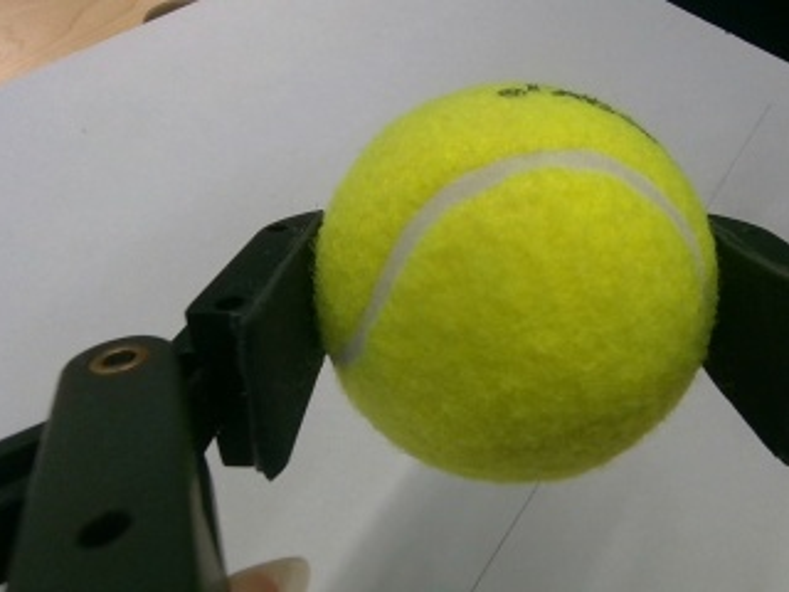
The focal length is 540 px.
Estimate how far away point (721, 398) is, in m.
0.223
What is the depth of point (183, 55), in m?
0.281
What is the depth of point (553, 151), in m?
0.062
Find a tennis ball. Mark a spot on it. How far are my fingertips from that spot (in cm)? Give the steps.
Where the fingertips would meet: at (497, 272), depth ≈ 10.8 cm
Tennis ball: at (514, 284), depth ≈ 6.0 cm
Forward = object depth − fingertip depth = 6.0 − 10.8 = -4.8 cm
Right of the fingertips ≈ 0.0 cm
Down from the fingertips ≈ 0.3 cm
Total distance = √(forward² + right² + down²) = √((-4.8)² + 0.0² + 0.3²) = 4.8 cm
